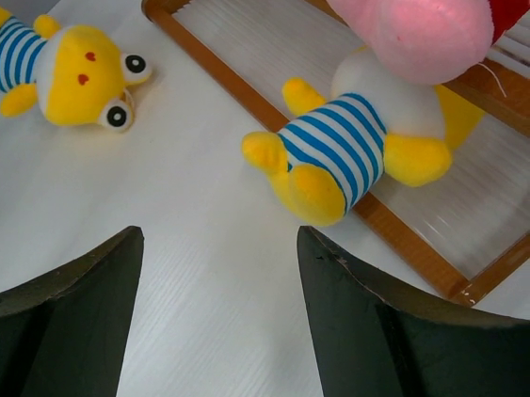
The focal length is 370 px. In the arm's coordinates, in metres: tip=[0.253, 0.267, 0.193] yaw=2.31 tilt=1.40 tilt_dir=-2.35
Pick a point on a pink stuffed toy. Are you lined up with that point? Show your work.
Pink stuffed toy: at (430, 13)
Spot straight below the gripper: (280, 314)
Offset right in the picture: about 0.083 m
Offset up in the picture: about 0.050 m
Picture right, in the arm's axes = (cos(yaw), sin(yaw)) = (cos(2.31), sin(2.31)) = (-0.674, 0.739)
Picture up, in the arm's axes = (-sin(yaw), cos(yaw)) = (-0.739, -0.674)
Move = offset right * picture right + offset up * picture up = 0.083 * (-0.674, 0.739) + 0.050 * (-0.739, -0.674) = (-0.093, 0.028) m
Goal = tip + move = (0.253, 0.267) + (-0.093, 0.028) = (0.160, 0.295) m
Distance to move = sqrt((-0.093)^2 + 0.028^2) = 0.097 m
Lined up (within 0.02 m)? 0.097 >= 0.02, so no
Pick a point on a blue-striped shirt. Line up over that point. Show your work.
Blue-striped shirt: at (6, 57)
Spot straight below the gripper: (280, 314)
Offset right in the picture: about -0.269 m
Offset up in the picture: about 0.263 m
Picture right, in the arm's axes = (cos(yaw), sin(yaw)) = (cos(2.31), sin(2.31)) = (-0.674, 0.739)
Picture up, in the arm's axes = (-sin(yaw), cos(yaw)) = (-0.739, -0.674)
Move = offset right * picture right + offset up * picture up = -0.269 * (-0.674, 0.739) + 0.263 * (-0.739, -0.674) = (-0.013, -0.376) m
Goal = tip + move = (0.253, 0.267) + (-0.013, -0.376) = (0.240, -0.109) m
Distance to move = sqrt((-0.013)^2 + (-0.376)^2) = 0.376 m
Already lined up (within 0.02 m)? 0.376 >= 0.02, so no
